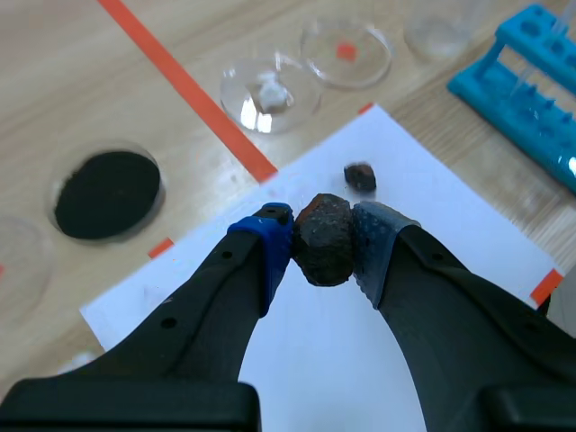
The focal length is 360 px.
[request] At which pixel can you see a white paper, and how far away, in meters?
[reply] (433, 206), 0.292 m
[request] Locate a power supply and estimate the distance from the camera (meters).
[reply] Not visible
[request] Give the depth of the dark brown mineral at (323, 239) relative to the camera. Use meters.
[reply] 0.122
